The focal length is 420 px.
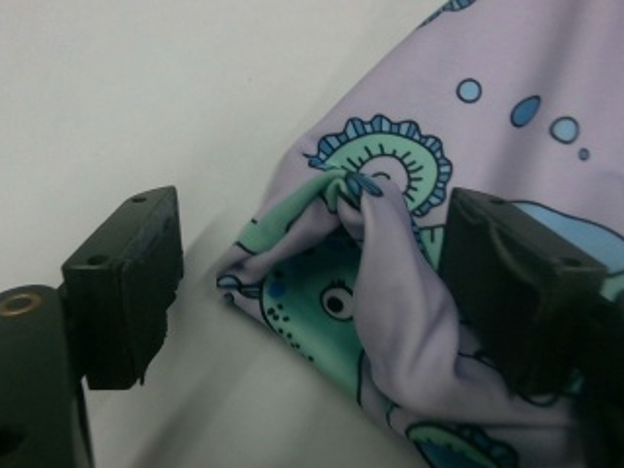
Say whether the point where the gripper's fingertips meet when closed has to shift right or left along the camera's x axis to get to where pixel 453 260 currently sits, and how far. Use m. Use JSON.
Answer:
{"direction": "right", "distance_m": 0.026}

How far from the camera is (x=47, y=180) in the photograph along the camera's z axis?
0.108 m

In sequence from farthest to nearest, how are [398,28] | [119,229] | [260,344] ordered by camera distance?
1. [398,28]
2. [260,344]
3. [119,229]

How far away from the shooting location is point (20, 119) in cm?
11.5

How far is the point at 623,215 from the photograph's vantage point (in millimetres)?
102

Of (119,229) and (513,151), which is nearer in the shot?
(119,229)

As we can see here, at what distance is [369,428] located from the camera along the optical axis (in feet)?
0.305

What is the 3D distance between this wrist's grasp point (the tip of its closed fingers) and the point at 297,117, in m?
0.039

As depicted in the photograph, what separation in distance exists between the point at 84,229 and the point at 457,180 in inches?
3.66

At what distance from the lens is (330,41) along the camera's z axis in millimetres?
138

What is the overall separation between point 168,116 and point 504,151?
0.091 meters

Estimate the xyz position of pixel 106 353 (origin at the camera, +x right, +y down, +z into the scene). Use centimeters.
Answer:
(-3.2, 1.9, 6.3)

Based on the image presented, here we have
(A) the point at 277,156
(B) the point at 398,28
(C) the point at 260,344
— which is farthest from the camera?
(B) the point at 398,28

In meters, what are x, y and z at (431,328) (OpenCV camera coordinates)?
(0.021, 0.017, 0.076)

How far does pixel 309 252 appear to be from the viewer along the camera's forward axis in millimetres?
88

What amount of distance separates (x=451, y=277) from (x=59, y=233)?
0.094 metres

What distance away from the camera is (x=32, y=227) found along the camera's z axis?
0.103 meters

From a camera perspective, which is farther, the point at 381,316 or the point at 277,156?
the point at 277,156

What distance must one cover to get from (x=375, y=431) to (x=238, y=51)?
0.377ft

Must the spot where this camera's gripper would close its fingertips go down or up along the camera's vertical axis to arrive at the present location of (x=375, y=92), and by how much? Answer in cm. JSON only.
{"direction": "up", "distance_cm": 3.8}

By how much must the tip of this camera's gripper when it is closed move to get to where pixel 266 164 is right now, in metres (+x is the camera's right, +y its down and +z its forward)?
(-0.015, -0.021, 0.005)

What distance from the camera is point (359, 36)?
0.461 ft

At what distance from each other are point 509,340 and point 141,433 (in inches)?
2.94

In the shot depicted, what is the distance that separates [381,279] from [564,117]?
0.232 feet

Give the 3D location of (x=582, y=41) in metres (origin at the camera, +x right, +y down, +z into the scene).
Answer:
(0.072, -0.051, 0.117)

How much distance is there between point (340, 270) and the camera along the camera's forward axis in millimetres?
87

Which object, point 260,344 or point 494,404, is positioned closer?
point 494,404
